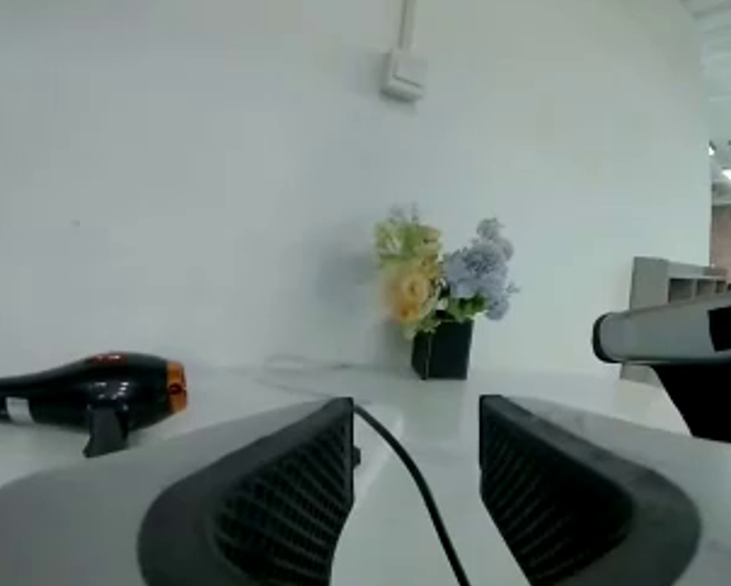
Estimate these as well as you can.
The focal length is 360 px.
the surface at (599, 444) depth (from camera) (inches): 2.9
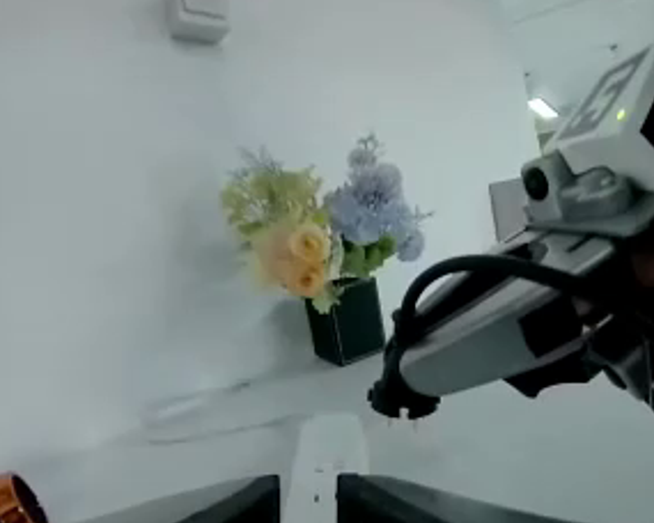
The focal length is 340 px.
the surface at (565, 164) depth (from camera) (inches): 6.3
